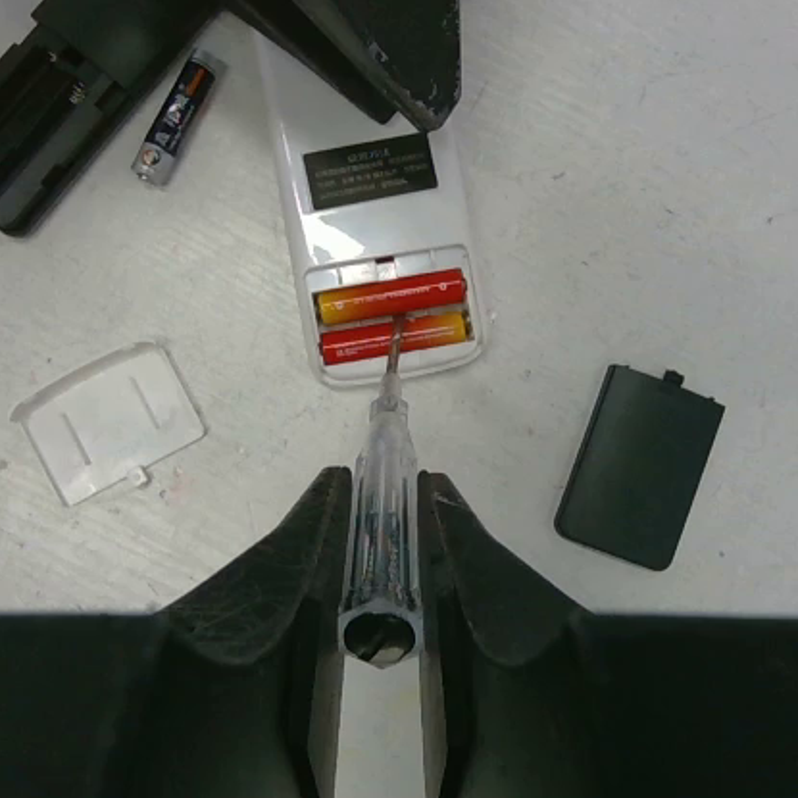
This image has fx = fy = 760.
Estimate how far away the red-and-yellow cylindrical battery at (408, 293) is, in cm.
21.8
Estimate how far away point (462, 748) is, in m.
0.06
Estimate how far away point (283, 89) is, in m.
0.22
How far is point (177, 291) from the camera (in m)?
0.23
